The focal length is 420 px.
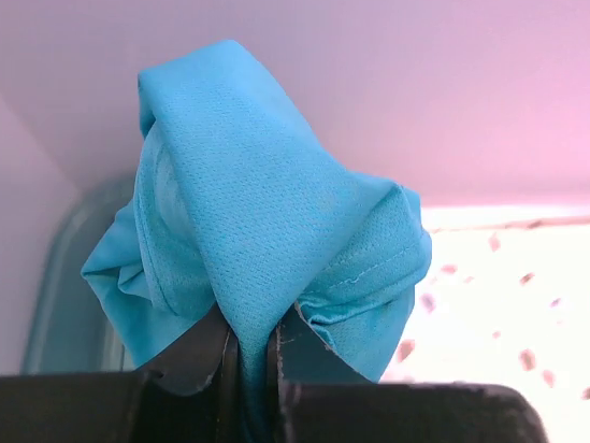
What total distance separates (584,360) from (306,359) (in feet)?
1.42

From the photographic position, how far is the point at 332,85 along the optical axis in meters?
0.29

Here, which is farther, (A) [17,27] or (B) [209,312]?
(A) [17,27]

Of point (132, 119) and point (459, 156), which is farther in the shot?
point (459, 156)

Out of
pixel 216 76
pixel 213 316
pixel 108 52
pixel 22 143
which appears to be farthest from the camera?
pixel 22 143

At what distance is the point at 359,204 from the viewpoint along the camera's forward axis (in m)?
0.12

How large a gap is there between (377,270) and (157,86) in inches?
3.46

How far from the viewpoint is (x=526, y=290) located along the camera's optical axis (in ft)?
1.40

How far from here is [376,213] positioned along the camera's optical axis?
0.13 m

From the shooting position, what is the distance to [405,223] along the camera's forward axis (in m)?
0.13

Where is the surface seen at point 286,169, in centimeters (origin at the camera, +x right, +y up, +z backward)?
(-0.2, 1.4, -11.3)

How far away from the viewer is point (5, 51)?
0.24 meters

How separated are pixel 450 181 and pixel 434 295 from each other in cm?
11.5

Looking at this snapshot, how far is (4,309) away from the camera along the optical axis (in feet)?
0.93

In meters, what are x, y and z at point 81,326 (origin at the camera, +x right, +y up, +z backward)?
(-0.186, -0.091, -0.357)

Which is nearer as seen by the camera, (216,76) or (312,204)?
(312,204)

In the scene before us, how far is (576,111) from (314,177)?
0.32 meters

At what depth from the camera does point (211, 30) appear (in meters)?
0.24

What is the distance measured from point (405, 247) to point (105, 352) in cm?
34.4

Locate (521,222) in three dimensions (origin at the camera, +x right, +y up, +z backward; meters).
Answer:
(0.247, -0.001, -0.460)

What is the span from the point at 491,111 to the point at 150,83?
286mm

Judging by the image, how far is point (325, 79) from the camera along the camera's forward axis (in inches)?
11.25

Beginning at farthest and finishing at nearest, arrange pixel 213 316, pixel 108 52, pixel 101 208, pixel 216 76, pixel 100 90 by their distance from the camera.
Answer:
pixel 101 208, pixel 100 90, pixel 108 52, pixel 216 76, pixel 213 316
